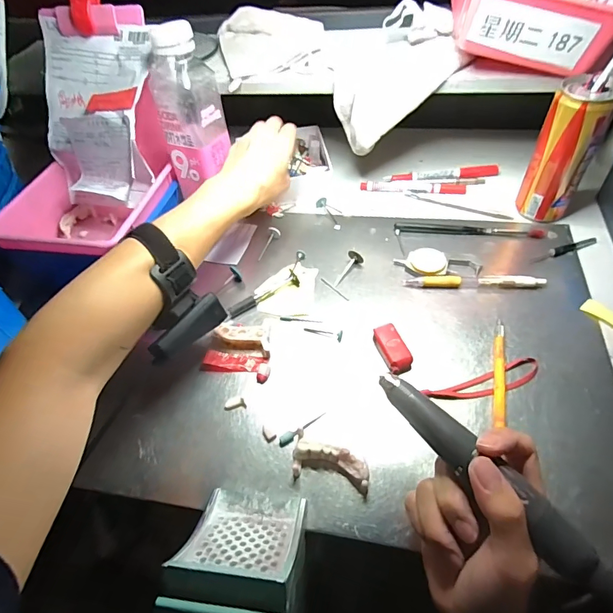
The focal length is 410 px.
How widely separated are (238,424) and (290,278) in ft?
0.552

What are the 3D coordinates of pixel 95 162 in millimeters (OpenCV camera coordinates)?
(-235, -160, 451)

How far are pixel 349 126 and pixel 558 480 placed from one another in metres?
0.411

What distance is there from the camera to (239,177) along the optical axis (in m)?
0.397

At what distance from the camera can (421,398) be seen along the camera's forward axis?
10.60 inches

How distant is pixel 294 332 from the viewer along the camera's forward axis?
40.1 cm

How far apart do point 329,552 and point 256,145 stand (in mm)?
411

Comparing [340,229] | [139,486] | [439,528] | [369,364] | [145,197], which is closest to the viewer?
[439,528]

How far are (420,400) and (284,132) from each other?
0.329 meters

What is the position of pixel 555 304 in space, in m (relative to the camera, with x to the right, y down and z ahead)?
(0.251, -0.002, 0.410)

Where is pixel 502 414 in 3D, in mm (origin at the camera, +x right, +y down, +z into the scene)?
(162, 89, 334)

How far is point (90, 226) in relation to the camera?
1.653ft

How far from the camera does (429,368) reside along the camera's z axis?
37.2cm

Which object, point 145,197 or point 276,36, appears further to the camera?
point 276,36

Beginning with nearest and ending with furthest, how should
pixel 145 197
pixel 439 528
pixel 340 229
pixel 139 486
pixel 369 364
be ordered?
pixel 439 528, pixel 139 486, pixel 369 364, pixel 145 197, pixel 340 229

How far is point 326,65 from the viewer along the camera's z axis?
47.2 centimetres

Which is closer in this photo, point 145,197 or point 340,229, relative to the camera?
point 145,197

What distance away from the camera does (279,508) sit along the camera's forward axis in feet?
0.999

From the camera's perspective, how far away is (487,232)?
475 mm

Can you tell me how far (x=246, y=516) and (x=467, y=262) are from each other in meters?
0.333

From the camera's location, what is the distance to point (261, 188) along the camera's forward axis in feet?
1.315

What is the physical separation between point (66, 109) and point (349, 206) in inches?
13.67
